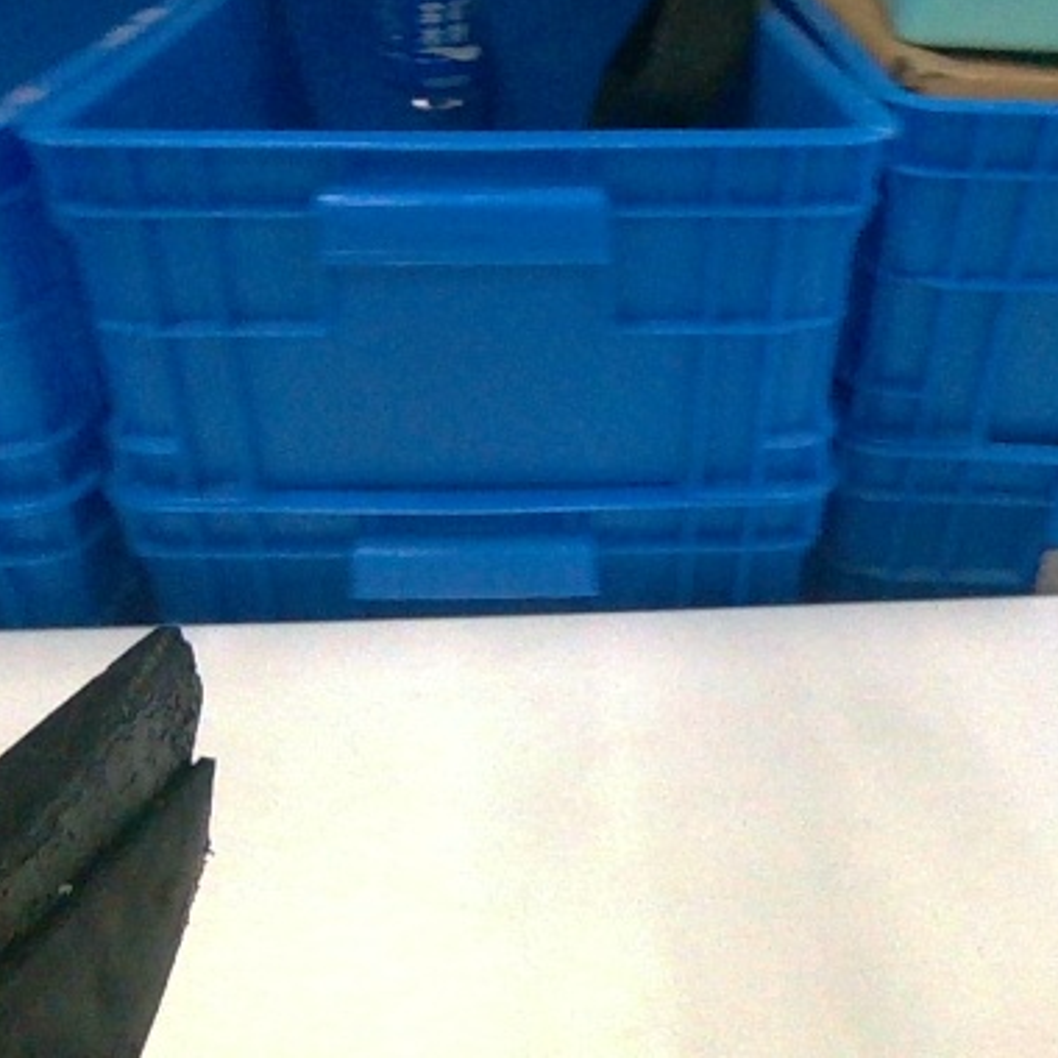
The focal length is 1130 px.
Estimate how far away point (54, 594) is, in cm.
48.6
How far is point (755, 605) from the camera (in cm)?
51.4
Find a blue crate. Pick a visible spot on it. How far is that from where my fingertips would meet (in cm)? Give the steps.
Where the fingertips would meet: at (669, 669), depth ≈ 10.0 cm
Blue crate: at (341, 304), depth ≈ 42.5 cm
Forward = object depth − fingertip depth = 42.5 − 10.0 = 32.5 cm
Right of the fingertips ≈ -9.6 cm
Down from the fingertips ≈ -6.4 cm
Distance = √(forward² + right² + down²) = √(32.5² + (-9.6)² + (-6.4)²) = 34.5 cm
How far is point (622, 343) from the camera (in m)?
0.439
